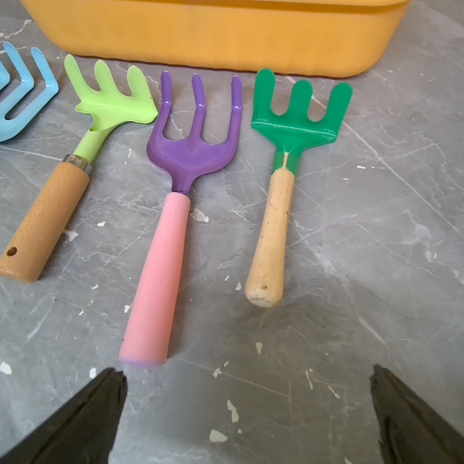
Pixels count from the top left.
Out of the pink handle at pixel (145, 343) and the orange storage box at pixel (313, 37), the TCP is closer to the pink handle.
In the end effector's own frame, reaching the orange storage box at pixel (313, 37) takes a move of 2.3 inches to the right, 5.0 inches up and 7.5 inches forward.
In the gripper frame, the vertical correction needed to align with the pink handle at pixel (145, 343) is 1.1 inches down.
